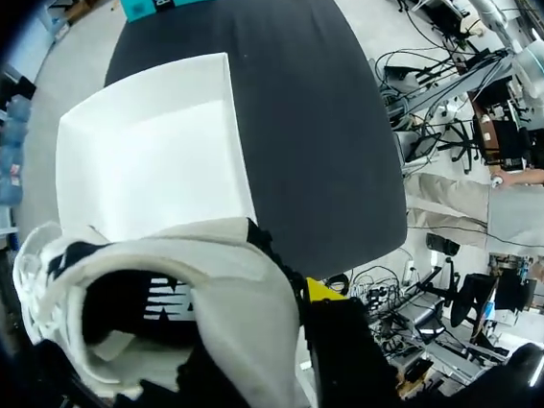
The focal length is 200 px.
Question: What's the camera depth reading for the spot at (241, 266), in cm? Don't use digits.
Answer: Nine centimetres

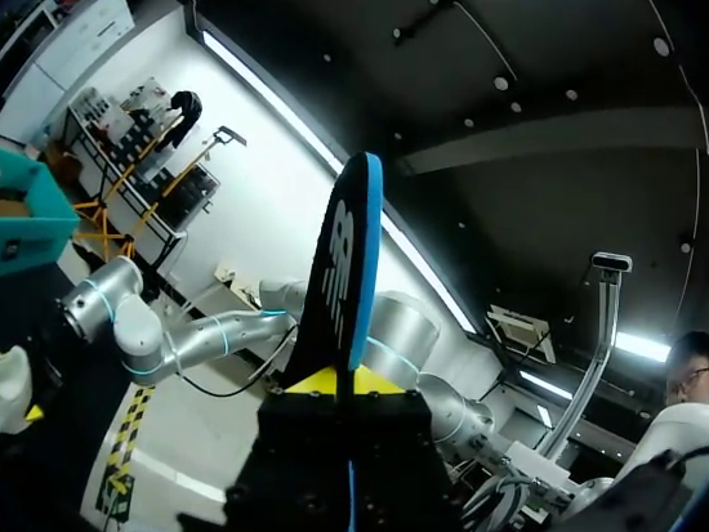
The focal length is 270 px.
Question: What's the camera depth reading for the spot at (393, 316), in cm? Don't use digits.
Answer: Thirty-seven centimetres

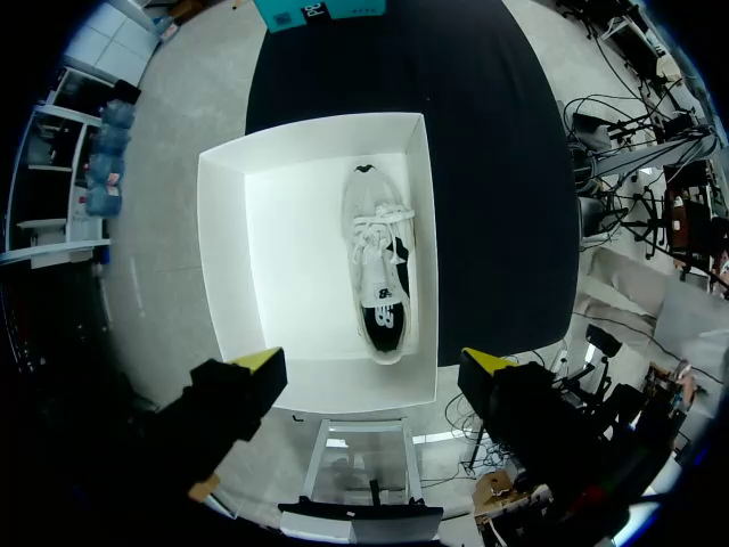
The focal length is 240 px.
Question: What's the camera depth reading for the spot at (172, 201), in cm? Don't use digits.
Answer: One hundred fifteen centimetres

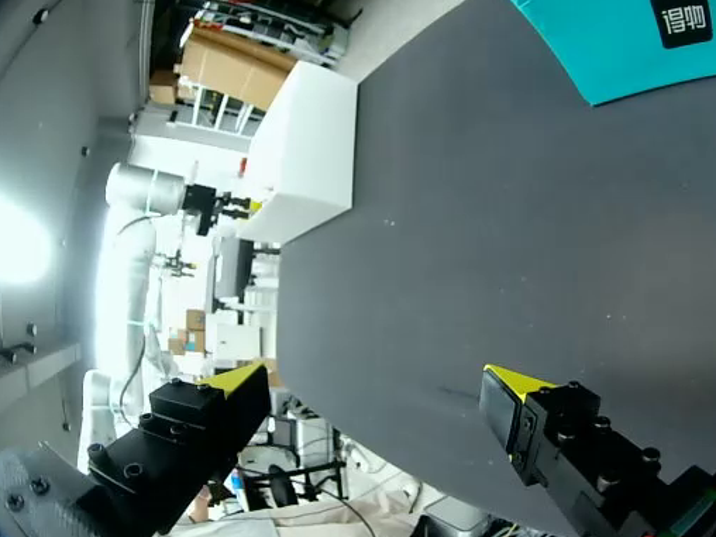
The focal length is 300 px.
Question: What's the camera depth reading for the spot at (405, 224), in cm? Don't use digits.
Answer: Thirty-nine centimetres

